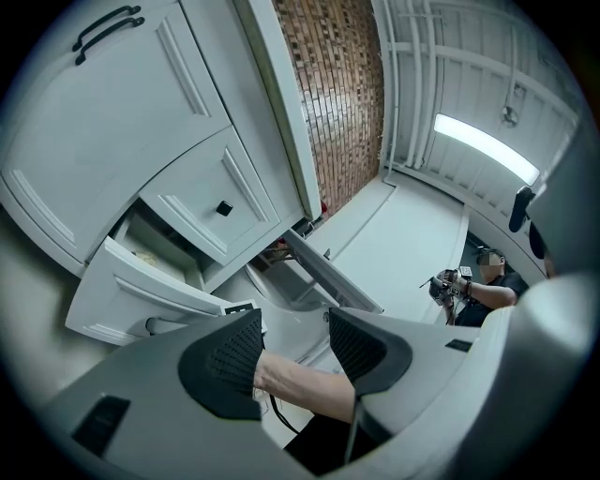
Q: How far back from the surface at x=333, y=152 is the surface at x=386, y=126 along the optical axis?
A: Looks like 22.2 cm.
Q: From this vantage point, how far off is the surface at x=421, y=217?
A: Close to 119.7 cm.
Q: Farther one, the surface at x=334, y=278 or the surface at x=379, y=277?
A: The surface at x=379, y=277, I'd say.
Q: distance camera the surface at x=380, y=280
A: Somewhere near 100.9 cm.
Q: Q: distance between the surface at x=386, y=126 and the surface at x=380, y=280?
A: Close to 169.7 cm.
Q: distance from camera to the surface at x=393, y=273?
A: The camera is 100.9 cm from the surface at x=393, y=273.
